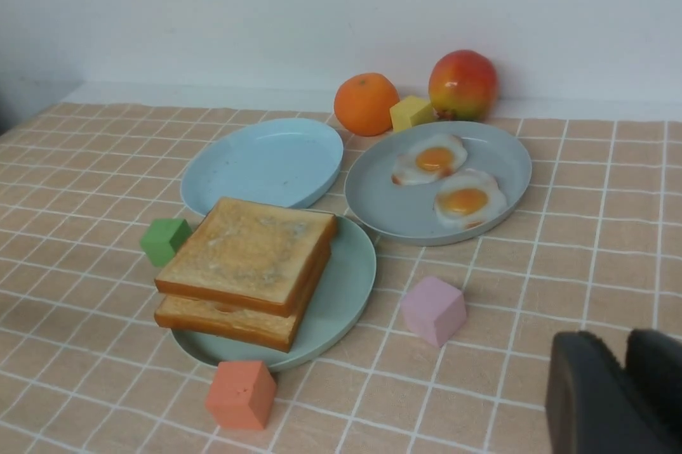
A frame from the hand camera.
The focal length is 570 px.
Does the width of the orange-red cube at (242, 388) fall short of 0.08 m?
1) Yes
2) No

1) Yes

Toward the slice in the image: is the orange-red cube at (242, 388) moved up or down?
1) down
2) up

2) up

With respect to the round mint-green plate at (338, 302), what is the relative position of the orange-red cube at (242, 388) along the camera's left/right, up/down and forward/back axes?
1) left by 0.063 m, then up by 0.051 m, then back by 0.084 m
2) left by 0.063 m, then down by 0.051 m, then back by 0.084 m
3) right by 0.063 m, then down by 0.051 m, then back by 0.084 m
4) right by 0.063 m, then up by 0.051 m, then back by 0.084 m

2) left by 0.063 m, then down by 0.051 m, then back by 0.084 m

